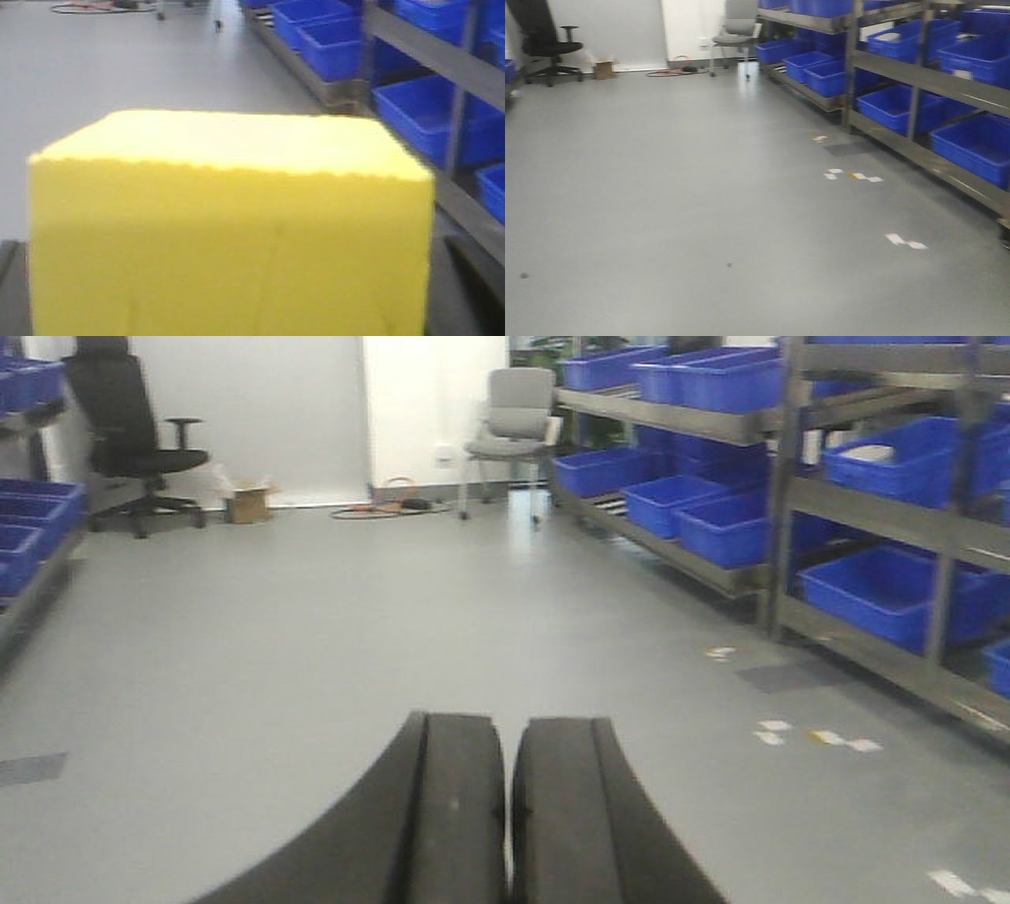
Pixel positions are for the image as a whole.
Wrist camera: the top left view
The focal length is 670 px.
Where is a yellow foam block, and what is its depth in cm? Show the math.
Location: (231, 260)
Opposite edges: (30, 278), (428, 278)
Size in the image = 428 - 30 = 398 px
Actual size: about 4.6 cm
Distance from the camera = focal length * actual size / size in the image = 670 * 4.6 / 398 = 7.7 cm
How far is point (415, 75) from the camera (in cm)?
263.9
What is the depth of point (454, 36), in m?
2.06
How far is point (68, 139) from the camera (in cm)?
8.2
